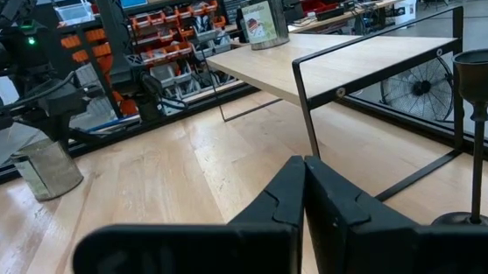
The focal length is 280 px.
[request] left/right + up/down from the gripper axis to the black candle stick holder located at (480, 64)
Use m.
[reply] Right by 0.116 m and up by 0.026 m
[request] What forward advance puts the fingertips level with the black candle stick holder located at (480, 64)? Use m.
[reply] 0.077 m
